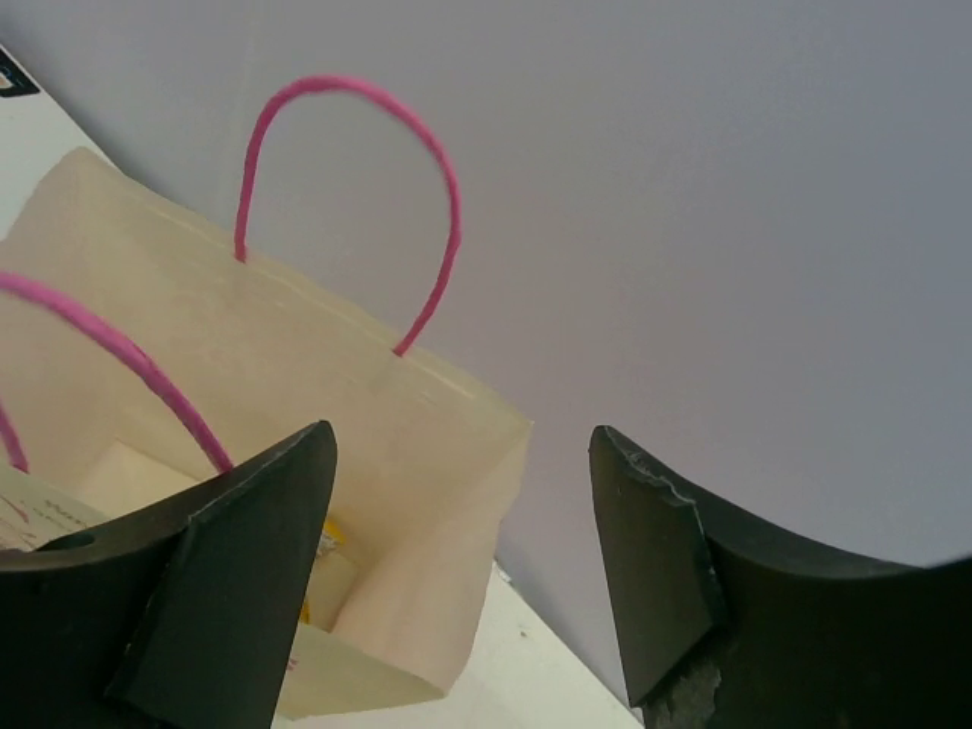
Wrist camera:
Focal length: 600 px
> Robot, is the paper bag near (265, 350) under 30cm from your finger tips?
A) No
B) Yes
B
